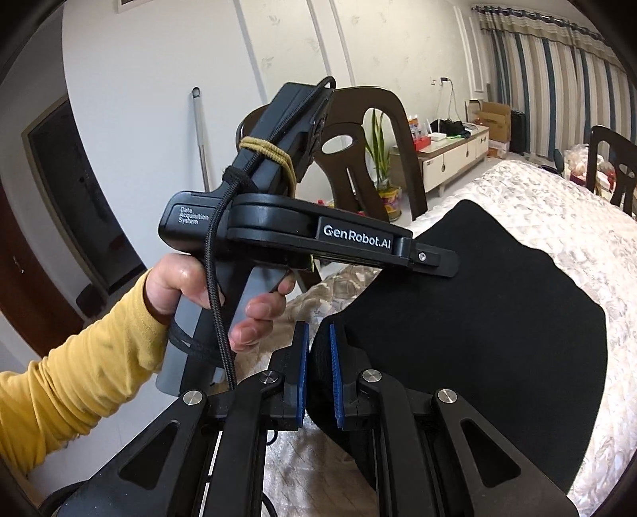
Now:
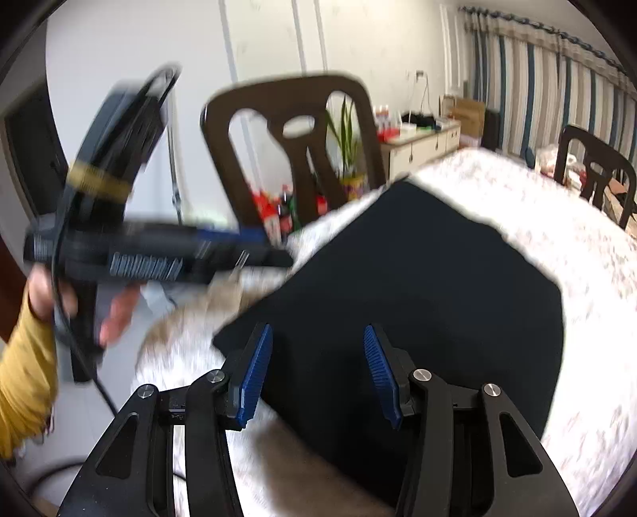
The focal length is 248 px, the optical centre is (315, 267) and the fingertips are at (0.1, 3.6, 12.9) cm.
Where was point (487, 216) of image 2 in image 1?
[534, 237]
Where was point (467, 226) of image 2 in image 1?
[518, 248]
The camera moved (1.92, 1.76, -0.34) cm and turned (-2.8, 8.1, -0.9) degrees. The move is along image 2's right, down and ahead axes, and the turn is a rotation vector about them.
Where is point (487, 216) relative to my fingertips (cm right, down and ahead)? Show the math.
Match in image 1: (534, 237)
Lens distortion: too large to triangulate
Depth by eye ≈ 22.2 cm
Right of the camera ≈ 19.2 cm
Down from the camera ≈ -5.7 cm
Offset = (right, down, depth) - fingertips = (19.2, -5.7, 22.2) - (0.1, 3.6, 12.9) = (19.1, -9.3, 9.3) cm
Would closing now pinch that exact spot? no
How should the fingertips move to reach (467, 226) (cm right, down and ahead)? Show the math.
Match in image 1: (518, 248)
Lens distortion: too large to triangulate
Depth by eye ≈ 19.2 cm
Right of the camera ≈ 13.9 cm
Down from the camera ≈ -3.8 cm
Offset = (right, down, depth) - fingertips = (13.9, -3.8, 19.2) - (0.1, 3.6, 12.9) = (13.8, -7.4, 6.3) cm
Would closing now pinch that exact spot? no
